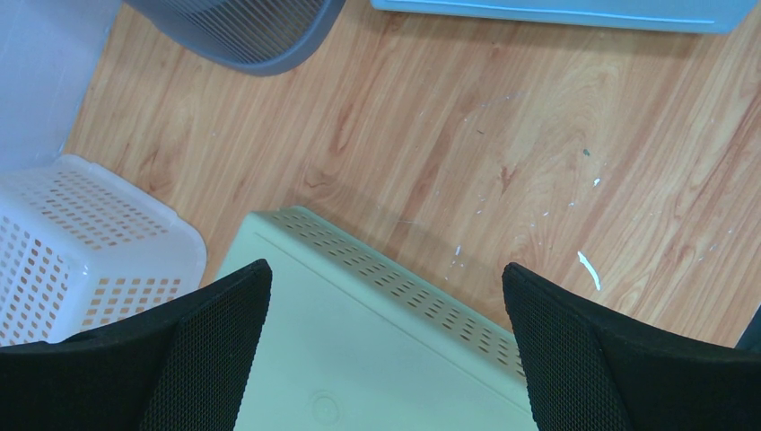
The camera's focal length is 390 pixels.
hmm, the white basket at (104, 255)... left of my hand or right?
That's left.
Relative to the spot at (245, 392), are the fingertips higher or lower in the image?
In the image, the fingertips appear higher than the spot at (245, 392).
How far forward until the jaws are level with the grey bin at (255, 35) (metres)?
Around 0.263 meters to go.
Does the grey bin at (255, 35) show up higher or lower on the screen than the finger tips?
In the camera image, the grey bin at (255, 35) appears higher than the finger tips.
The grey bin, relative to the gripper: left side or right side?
Left, I think.
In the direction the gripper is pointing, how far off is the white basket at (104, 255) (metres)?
Close to 0.111 meters.
